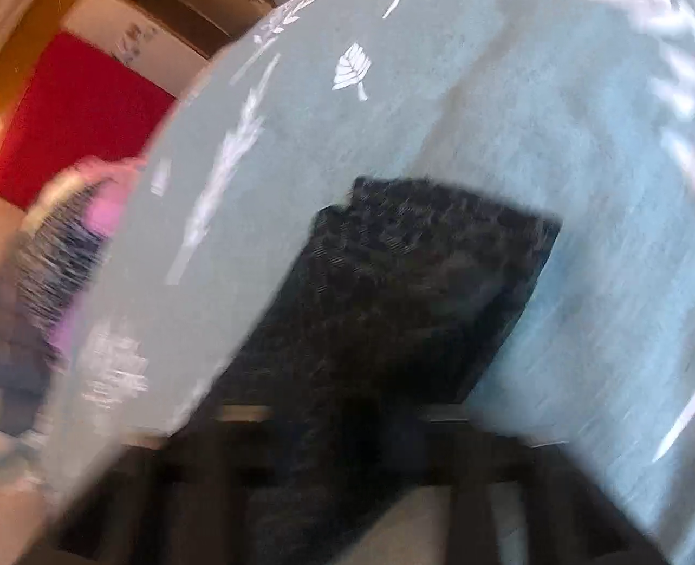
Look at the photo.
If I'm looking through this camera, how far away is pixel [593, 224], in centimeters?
It's about 9.4 centimeters away.
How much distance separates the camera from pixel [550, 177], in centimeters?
Roughly 10.8 centimeters.
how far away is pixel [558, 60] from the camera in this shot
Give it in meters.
Roughly 0.114 meters.
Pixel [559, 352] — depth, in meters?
Estimated at 0.096 meters.
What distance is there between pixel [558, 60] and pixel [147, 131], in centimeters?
Best guess: 332.2 centimeters.
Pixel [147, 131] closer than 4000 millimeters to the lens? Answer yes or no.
Yes
